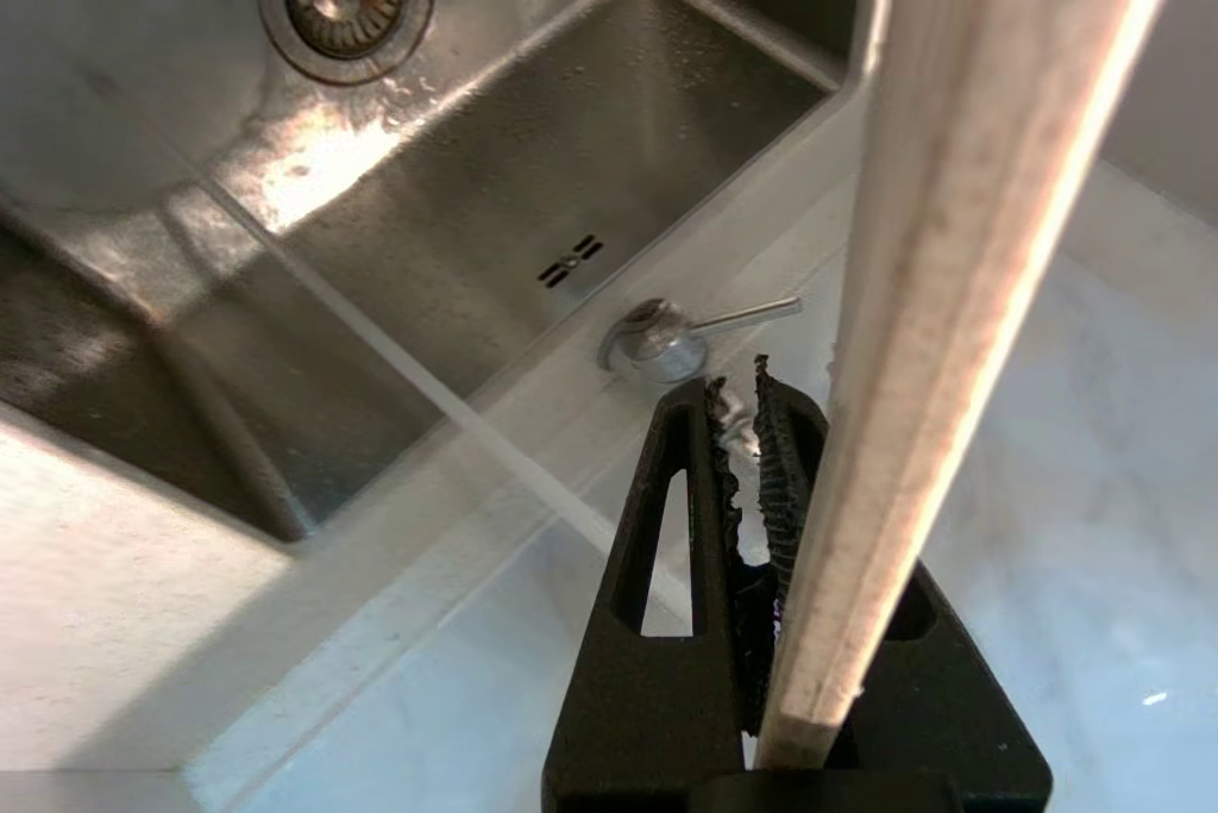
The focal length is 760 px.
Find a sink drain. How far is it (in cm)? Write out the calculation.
Position in the image: (346, 39)
Edges: (272, 42), (419, 42)
Apparent span = 419 - 272 = 147 px
Physical span: about 9.8 cm
Depth = focal length * physical span / apparent span = 760 * 9.8 / 147 = 50.7 cm
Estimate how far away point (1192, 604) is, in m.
0.546
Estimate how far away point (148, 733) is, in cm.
44.8
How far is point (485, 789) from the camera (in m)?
0.498
